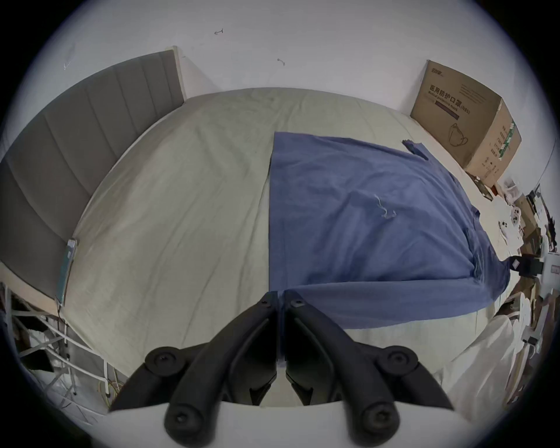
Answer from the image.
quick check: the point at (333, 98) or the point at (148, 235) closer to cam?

the point at (148, 235)

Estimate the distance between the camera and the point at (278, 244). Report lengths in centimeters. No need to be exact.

approx. 21 centimetres

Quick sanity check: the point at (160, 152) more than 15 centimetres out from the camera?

yes

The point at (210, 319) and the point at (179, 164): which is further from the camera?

the point at (179, 164)

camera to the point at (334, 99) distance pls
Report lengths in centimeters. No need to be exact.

approx. 62 centimetres

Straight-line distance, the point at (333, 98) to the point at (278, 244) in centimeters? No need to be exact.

approx. 84 centimetres

